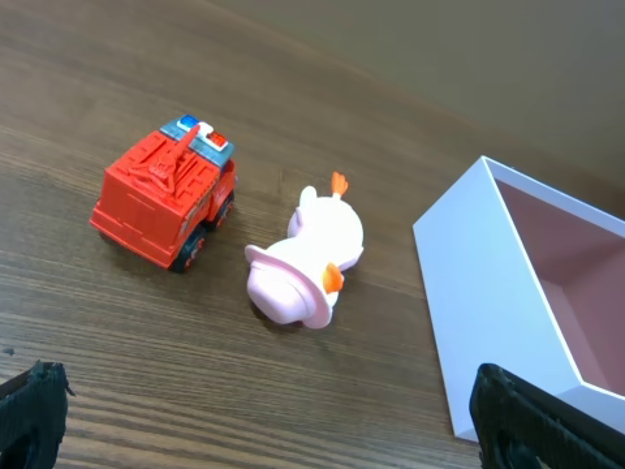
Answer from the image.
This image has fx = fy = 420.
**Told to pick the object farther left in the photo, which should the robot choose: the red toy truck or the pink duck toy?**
The red toy truck

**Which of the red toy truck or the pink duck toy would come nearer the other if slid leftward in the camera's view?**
The pink duck toy

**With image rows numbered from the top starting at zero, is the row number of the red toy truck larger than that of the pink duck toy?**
No

